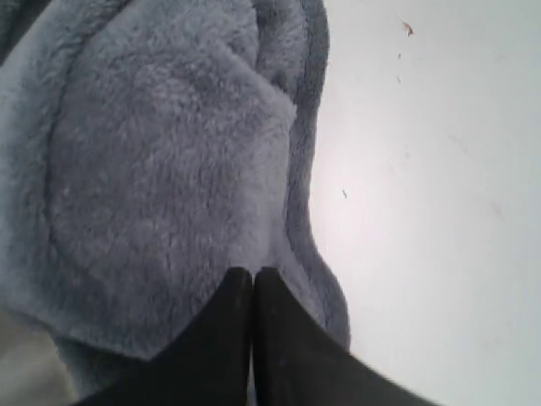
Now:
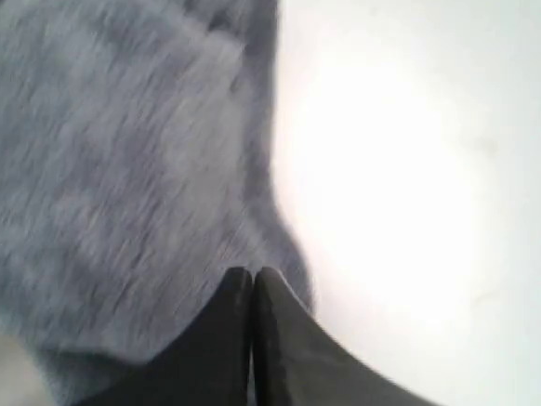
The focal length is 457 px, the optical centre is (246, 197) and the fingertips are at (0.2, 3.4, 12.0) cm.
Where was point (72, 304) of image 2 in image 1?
[151, 318]
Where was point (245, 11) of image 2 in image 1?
[297, 74]
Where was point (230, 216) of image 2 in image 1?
[277, 247]
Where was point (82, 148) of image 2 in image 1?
[168, 175]
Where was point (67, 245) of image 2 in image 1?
[148, 262]
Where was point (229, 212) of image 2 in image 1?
[275, 242]
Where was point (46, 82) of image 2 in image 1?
[135, 114]
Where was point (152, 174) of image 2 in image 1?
[229, 207]
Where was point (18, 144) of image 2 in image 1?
[104, 165]
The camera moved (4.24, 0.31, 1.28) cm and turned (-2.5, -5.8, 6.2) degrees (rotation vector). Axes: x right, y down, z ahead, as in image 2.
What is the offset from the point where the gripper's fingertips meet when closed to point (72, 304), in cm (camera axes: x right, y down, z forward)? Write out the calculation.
In image 1: (151, 318)
Lens distortion: small
With the camera's turn undone = (151, 318) rotated by (2.5, 5.8, -6.2) degrees = (211, 302)
Parallax in x = 211 - 72 = 139 px
Pixels from centre = 211 - 246 = -35 px
Depth = (focal length * move right - pixels from centre * move ahead) / parallax = (457 * 4.24 - (-35) * 1.28) / 139 = (1937.68 - (-44.8)) / 139 = 1982.48 / 139 = 14.3 cm
Right of the camera = (x - centre x) * depth / focal length = (72 - 246) * 14.3 / 457 = -5.4 cm
Down from the camera = (y - centre y) * depth / focal length = (304 - 197) * 14.3 / 457 = 3.3 cm
Offset = (right, down, depth) - fingertips = (-5.4, 3.3, 14.3) - (0.2, 3.4, 12.0) = (-5.6, -0.1, 2.3) cm
Would the fingertips close on that exact spot? no
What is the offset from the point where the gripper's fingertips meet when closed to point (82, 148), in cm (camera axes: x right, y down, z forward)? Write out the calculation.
In image 1: (168, 175)
Lens distortion: small
With the camera's turn undone = (168, 175) rotated by (2.5, 5.8, -6.2) degrees = (212, 161)
Parallax in x = 212 - 82 = 130 px
Pixels from centre = 212 - 246 = -34 px
Depth = (focal length * move right - pixels from centre * move ahead) / parallax = (457 * 4.24 - (-34) * 1.28) / 130 = (1937.68 - (-43.52)) / 130 = 1981.2 / 130 = 15.2 cm
Right of the camera = (x - centre x) * depth / focal length = (82 - 246) * 15.2 / 457 = -5.5 cm
Down from the camera = (y - centre y) * depth / focal length = (148 - 197) * 15.2 / 457 = -1.6 cm
Offset = (right, down, depth) - fingertips = (-5.5, -1.6, 15.2) - (0.2, 3.4, 12.0) = (-5.7, -5.0, 3.2) cm
Would the fingertips close on that exact spot? no
